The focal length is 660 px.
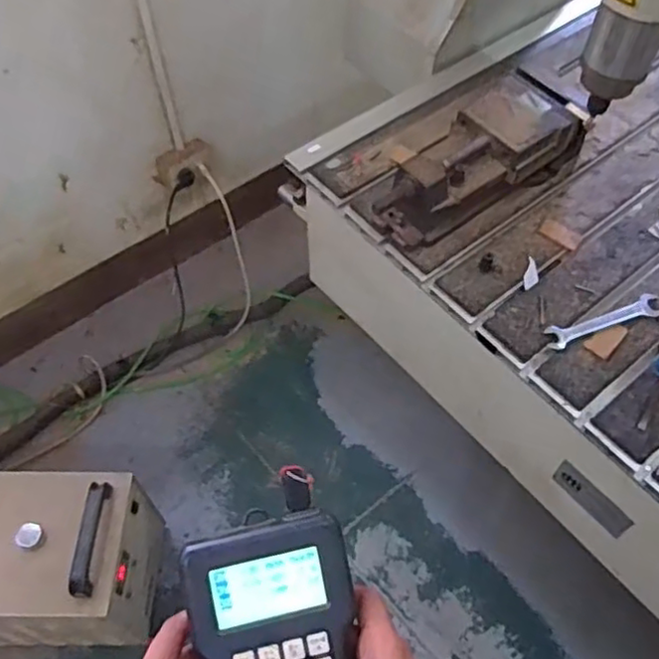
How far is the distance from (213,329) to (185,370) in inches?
5.45

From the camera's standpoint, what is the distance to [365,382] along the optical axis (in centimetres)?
174.4

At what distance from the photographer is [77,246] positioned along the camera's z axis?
1.70m

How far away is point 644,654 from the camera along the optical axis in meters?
1.29

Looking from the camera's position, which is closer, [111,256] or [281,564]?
[281,564]

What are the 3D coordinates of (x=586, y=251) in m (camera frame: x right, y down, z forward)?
(0.404, -0.120, 1.025)

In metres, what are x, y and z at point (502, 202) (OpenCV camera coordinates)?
(0.281, -0.204, 1.067)

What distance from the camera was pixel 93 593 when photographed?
1.14m

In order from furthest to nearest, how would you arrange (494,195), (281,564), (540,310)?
1. (494,195)
2. (540,310)
3. (281,564)

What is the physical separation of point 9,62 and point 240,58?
519 millimetres

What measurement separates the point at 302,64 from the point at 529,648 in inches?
58.78

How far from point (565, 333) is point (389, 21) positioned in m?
0.77

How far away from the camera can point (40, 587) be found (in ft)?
3.82

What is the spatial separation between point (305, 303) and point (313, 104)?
529mm

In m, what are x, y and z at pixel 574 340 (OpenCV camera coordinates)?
(0.349, 0.016, 0.925)

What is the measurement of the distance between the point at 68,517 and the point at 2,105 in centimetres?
82.3

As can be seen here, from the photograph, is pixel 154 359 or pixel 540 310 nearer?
pixel 540 310

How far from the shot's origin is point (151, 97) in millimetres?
1559

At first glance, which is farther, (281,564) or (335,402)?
(335,402)

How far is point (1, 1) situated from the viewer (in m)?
1.25

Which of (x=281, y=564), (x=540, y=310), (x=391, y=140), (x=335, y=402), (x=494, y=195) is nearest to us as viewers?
(x=281, y=564)

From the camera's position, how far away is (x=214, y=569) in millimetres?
422

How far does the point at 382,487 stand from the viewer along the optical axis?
159.5cm
